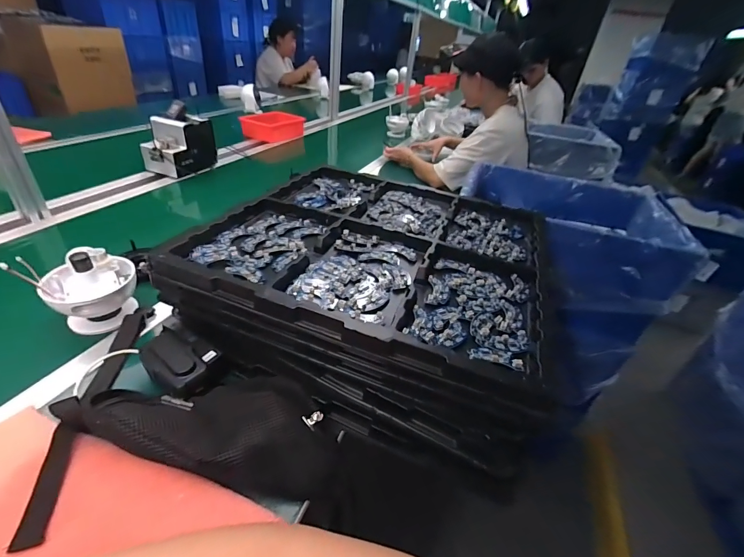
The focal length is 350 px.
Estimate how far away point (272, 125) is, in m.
1.526
